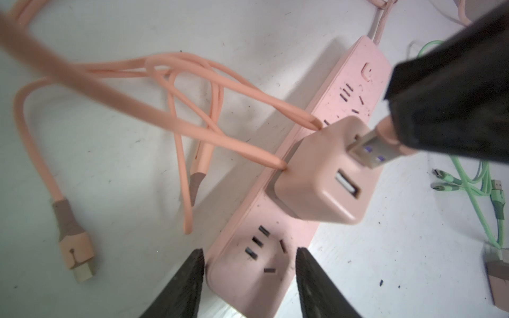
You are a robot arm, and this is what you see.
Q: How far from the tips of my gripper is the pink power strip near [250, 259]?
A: 1 millimetre.
